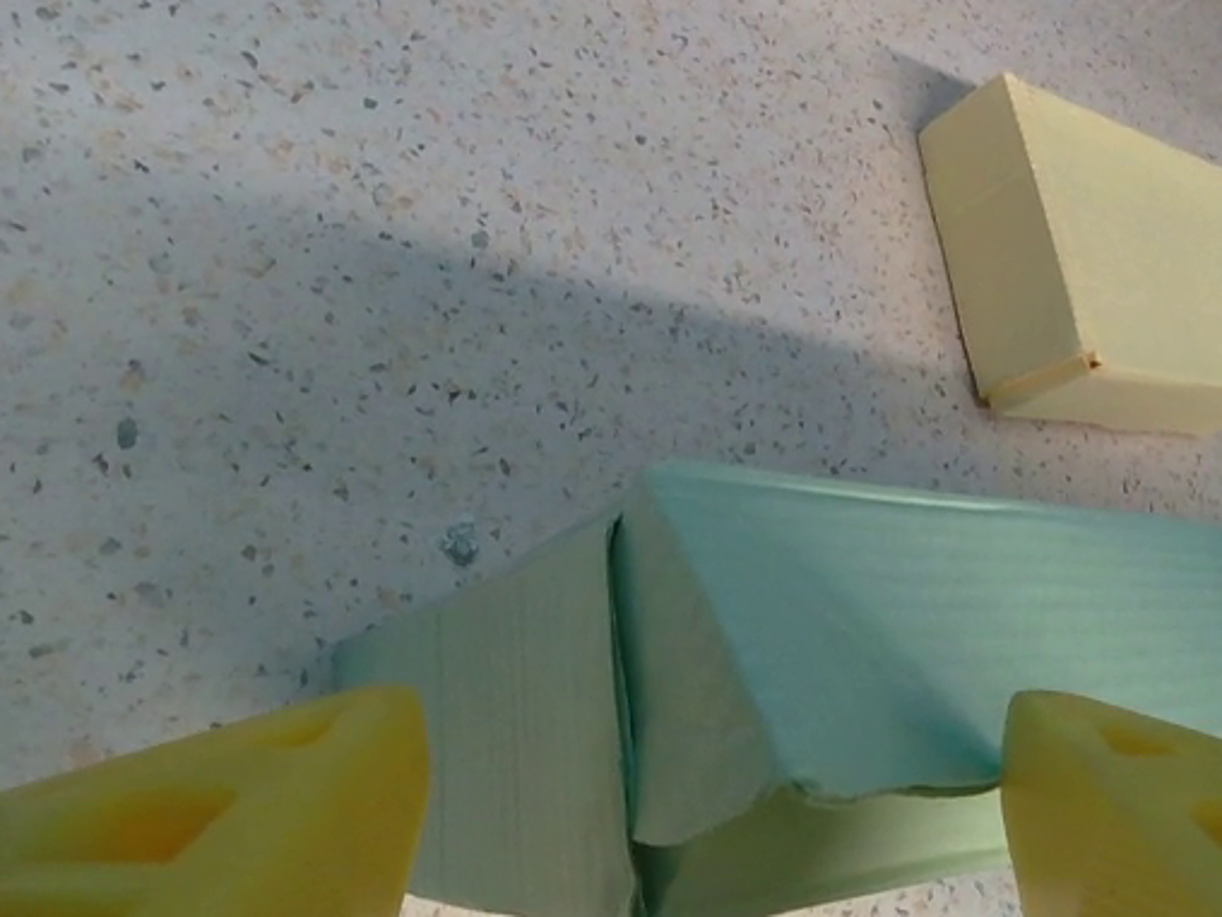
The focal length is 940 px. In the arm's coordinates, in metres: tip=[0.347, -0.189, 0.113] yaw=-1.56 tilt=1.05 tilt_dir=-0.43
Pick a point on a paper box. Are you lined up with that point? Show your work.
Paper box: at (722, 711)
Spot straight below the gripper: (710, 740)
Error right in the picture: about -0.003 m
Error up in the picture: about 0.002 m
Picture right, in the arm's axes = (cos(yaw), sin(yaw)) = (cos(-1.56), sin(-1.56)) = (0.011, -1.000)
Picture up, in the arm's axes = (-sin(yaw), cos(yaw)) = (1.000, 0.011)
Move = error right * picture right + error up * picture up = -0.003 * (0.011, -1.000) + 0.002 * (1.000, 0.011) = (0.002, 0.003) m
Goal = tip + move = (0.347, -0.189) + (0.002, 0.003) = (0.349, -0.186) m
Length of the move = sqrt(0.002^2 + 0.003^2) = 0.004 m
Lined up (within 0.02 m)? 0.004 < 0.02, so yes
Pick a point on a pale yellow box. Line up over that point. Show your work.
Pale yellow box: at (1117, 302)
Spot straight below the gripper: (710, 740)
Error right in the picture: about 0.198 m
Error up in the picture: about 0.142 m
Picture right, in the arm's axes = (cos(yaw), sin(yaw)) = (cos(-1.56), sin(-1.56)) = (0.011, -1.000)
Picture up, in the arm's axes = (-sin(yaw), cos(yaw)) = (1.000, 0.011)
Move = error right * picture right + error up * picture up = 0.198 * (0.011, -1.000) + 0.142 * (1.000, 0.011) = (0.144, -0.196) m
Goal = tip + move = (0.347, -0.189) + (0.144, -0.196) = (0.491, -0.385) m
Length of the move = sqrt(0.144^2 + (-0.196)^2) = 0.243 m
Lined up to begin with (within 0.02 m)? 0.243 >= 0.02, so no
